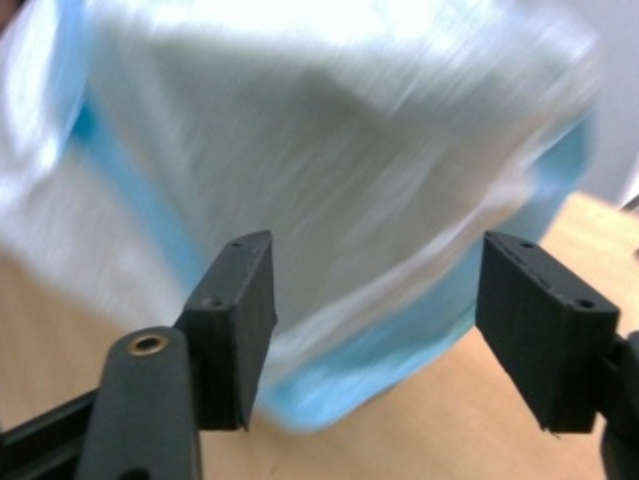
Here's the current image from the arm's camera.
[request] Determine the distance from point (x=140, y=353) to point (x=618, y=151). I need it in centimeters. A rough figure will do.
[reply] ~192 centimeters
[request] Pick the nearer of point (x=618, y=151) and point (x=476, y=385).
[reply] Point (x=476, y=385)
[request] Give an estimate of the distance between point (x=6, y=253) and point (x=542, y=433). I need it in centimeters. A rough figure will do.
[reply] ~42 centimeters
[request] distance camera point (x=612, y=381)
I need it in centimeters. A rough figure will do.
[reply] ~7 centimeters
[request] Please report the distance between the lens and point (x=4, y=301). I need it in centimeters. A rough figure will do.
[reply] ~32 centimeters
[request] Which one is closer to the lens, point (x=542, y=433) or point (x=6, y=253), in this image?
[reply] Point (x=542, y=433)
